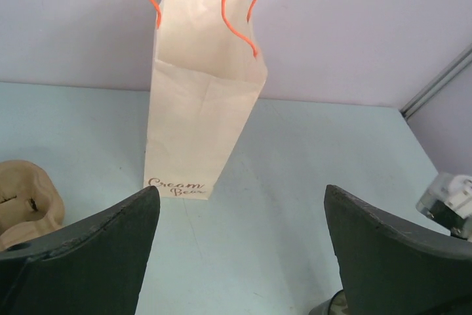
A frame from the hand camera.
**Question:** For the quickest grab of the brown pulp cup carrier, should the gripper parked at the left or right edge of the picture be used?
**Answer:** Left.

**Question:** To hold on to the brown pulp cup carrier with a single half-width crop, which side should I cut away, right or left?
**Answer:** Right.

